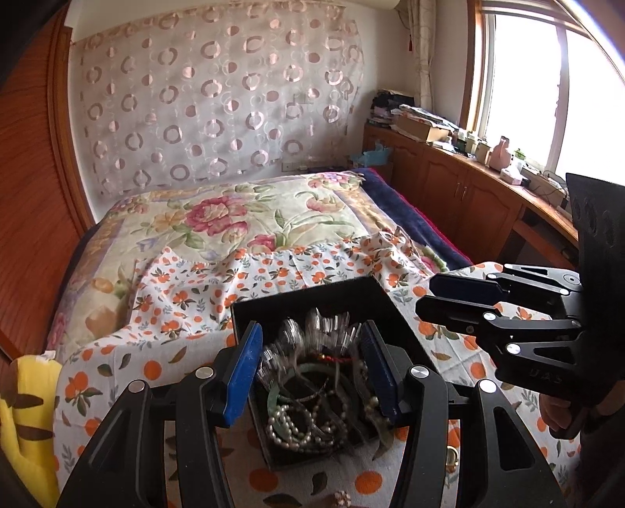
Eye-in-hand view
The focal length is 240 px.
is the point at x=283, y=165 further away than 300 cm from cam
No.
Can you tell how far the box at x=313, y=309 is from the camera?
About 20.7 cm.
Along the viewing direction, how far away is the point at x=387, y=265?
About 62.0 cm.
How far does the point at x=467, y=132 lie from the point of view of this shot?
About 128.7 cm.
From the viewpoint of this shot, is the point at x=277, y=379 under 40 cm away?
Yes.
